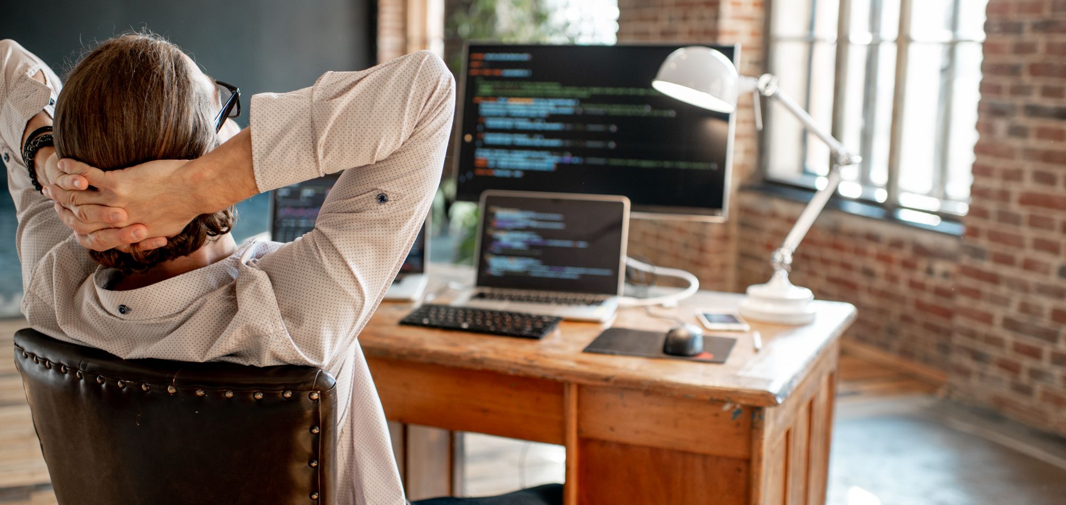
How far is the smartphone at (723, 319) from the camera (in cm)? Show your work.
Opposite edges: (698, 319), (746, 321)
Real span parallel to the image plane ≈ 10.2 cm
Span in pixels = √((746 − 698)² + (321 − 319)²) = 48 px
Focal length ≈ 900 px
Distance from the camera = focal length × real span / span in pixels = 900 × 10.2 / 48 = 191.2 cm
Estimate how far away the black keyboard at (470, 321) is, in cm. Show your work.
Opposite edges: (409, 313), (553, 328)
Real span parallel to the image plane ≈ 29.4 cm
Span in pixels = √((553 − 409)² + (328 − 313)²) = 145 px
Distance from the camera = focal length × real span / span in pixels = 900 × 29.4 / 145 = 182.5 cm
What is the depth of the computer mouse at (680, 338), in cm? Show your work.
Opposite edges: (664, 340), (703, 340)
Real span parallel to the image plane ≈ 7.2 cm
Span in pixels = 703 − 664 = 39 px
Distance from the camera = focal length × real span / span in pixels = 900 × 7.2 / 39 = 166.2 cm
